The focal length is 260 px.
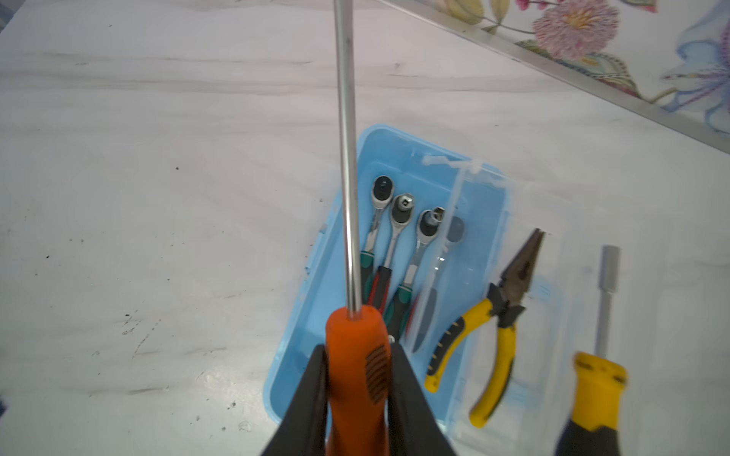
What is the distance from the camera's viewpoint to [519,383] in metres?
0.284

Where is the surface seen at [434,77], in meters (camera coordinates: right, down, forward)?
(0.109, -0.176, 0.349)

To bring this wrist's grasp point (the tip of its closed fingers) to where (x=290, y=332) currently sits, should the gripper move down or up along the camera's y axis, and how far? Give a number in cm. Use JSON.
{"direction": "down", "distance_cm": 4.4}

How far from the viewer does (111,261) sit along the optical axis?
30.0 cm

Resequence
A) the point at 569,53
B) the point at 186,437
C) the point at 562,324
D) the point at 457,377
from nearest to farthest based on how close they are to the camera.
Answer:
the point at 457,377, the point at 186,437, the point at 562,324, the point at 569,53

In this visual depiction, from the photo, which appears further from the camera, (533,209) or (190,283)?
(533,209)

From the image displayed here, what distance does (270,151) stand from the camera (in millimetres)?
326

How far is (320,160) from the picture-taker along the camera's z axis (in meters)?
0.325

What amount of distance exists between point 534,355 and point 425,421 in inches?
12.28

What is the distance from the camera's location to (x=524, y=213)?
1.041ft

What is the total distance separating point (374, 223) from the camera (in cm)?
30.1

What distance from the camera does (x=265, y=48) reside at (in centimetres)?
35.2

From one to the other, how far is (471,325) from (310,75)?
33.4 cm

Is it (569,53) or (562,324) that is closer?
(562,324)

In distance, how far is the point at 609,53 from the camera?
1.105ft

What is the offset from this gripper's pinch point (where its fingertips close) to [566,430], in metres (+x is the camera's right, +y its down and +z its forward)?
(0.141, 0.083, 0.075)

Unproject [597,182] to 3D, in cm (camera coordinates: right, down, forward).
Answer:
(31.0, -3.9, 32.6)

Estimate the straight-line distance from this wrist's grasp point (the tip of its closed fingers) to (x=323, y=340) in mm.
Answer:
212

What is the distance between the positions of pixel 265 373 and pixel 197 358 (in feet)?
0.255

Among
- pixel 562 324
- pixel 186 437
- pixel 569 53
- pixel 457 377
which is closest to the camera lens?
pixel 457 377

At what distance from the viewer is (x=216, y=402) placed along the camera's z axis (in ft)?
0.906

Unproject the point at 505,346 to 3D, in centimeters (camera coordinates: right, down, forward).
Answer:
(12.4, 10.1, 21.0)

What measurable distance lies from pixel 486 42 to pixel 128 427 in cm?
63.5

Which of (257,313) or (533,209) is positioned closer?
(257,313)

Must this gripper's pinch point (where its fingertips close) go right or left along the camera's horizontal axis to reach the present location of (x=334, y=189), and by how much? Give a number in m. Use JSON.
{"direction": "left", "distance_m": 0.025}

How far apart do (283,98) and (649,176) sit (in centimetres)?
48.4

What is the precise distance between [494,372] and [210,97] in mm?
425
